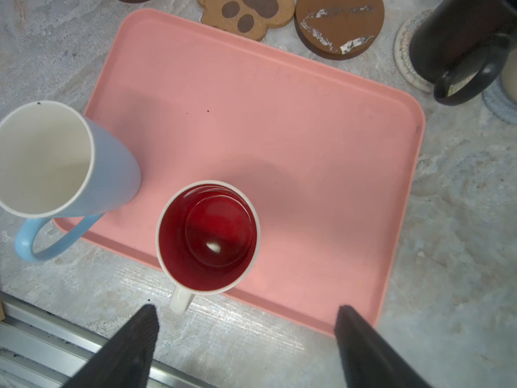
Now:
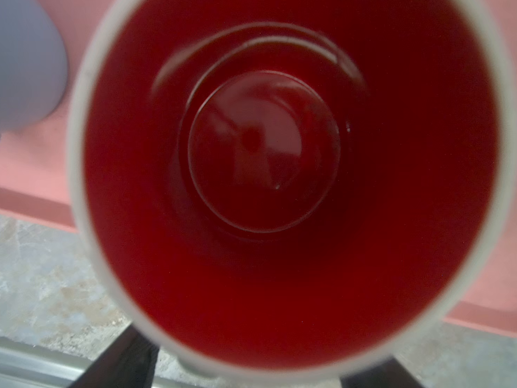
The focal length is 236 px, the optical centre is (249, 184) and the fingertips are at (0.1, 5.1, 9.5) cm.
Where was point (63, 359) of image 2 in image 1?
[95, 338]
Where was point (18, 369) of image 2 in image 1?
[66, 342]
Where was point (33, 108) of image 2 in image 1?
[124, 200]
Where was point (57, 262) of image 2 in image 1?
[109, 275]
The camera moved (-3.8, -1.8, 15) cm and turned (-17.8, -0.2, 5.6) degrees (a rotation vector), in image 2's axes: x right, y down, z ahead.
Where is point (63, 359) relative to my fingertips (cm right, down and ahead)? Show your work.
Match in image 1: (95, 338)
Lens distortion: small
Corrected for the turn = (95, 338) rotated by (17.8, 0.2, -5.6) degrees = (128, 260)
Disparity in y = 260 - 359 = -99 px
Pixels from centre = 260 - 184 = 76 px
Depth = (focal length × move down - pixels from centre × move ahead) / disparity = (236 × (-1.8) - 76 × 15) / (-99) = (-424.8 - 1140) / (-99) = -1564.8 / (-99) = 15.8 cm
Right of the camera ≈ -12.5 cm
Down from the camera ≈ 11.0 cm
Offset = (right, down, depth) - fingertips = (-12.5, 11.0, 15.8) - (0.1, 5.1, 9.5) = (-12.6, 5.9, 6.3) cm
Between the fingers? no
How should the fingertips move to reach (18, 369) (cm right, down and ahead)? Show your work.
Match in image 1: (66, 342)
Lens distortion: small
Corrected for the turn = (66, 342) rotated by (17.8, 0.2, -5.6) degrees = (104, 265)
Disparity in y = 265 - 369 = -104 px
Pixels from centre = 265 - 184 = 81 px
Depth = (focal length × move down - pixels from centre × move ahead) / disparity = (236 × (-1.8) - 81 × 15) / (-104) = (-424.8 - 1215) / (-104) = -1639.8 / (-104) = 15.8 cm
Right of the camera ≈ -15.5 cm
Down from the camera ≈ 11.7 cm
Offset = (right, down, depth) - fingertips = (-15.5, 11.7, 15.8) - (0.1, 5.1, 9.5) = (-15.6, 6.6, 6.3) cm
Between the fingers? no
